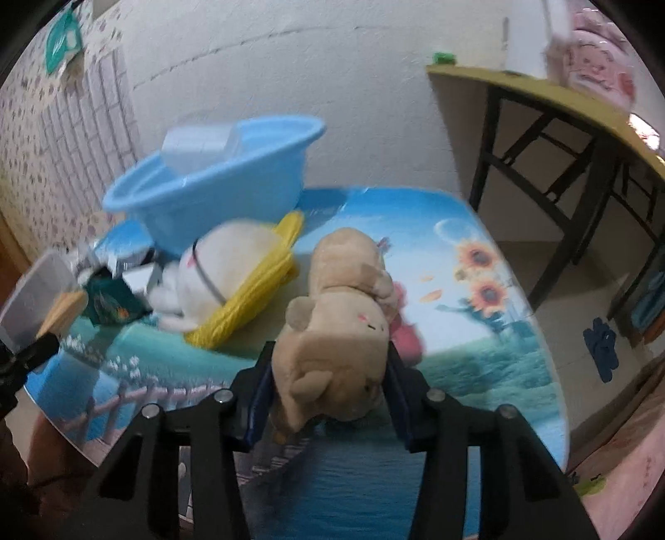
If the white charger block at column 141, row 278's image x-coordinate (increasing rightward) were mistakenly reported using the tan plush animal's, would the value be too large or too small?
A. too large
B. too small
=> A
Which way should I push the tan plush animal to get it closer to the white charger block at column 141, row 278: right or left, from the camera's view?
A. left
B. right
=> A
